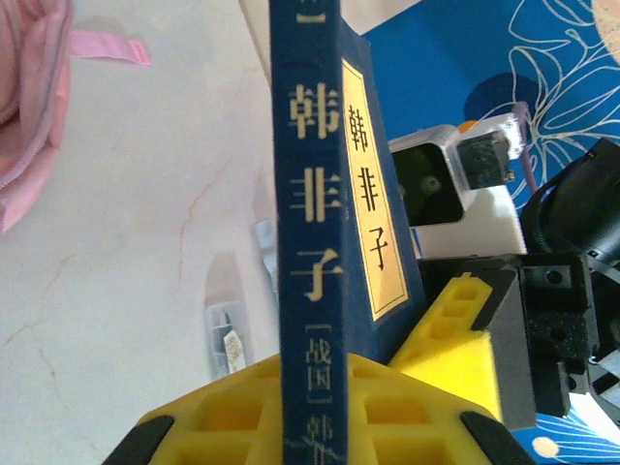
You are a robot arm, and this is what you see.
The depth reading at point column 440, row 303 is 5.8 inches.
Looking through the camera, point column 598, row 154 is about 8.0 inches away.
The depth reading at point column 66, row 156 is 11.7 inches.
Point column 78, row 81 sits 12.8 inches from the camera.
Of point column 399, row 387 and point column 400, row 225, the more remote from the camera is point column 400, row 225.
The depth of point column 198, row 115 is 17.8 inches.
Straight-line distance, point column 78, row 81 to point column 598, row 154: 15.2 inches.
